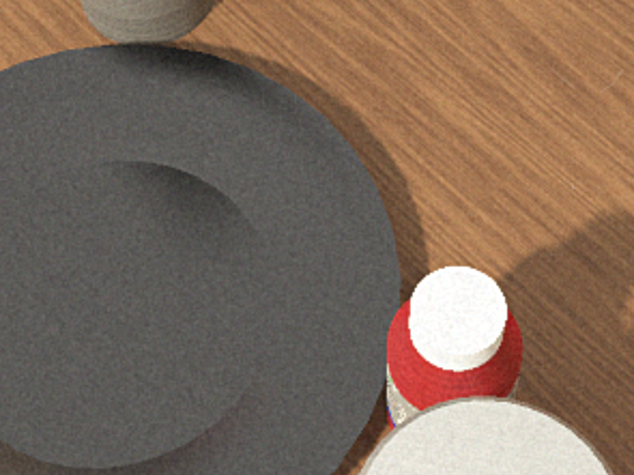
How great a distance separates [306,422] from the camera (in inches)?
20.56

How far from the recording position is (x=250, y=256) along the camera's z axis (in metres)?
0.563

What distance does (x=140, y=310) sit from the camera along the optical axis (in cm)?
55.5

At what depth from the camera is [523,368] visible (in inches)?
21.32

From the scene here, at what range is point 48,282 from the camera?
1.845ft

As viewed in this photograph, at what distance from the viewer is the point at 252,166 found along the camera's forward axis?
575 millimetres

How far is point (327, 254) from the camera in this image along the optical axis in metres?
0.554
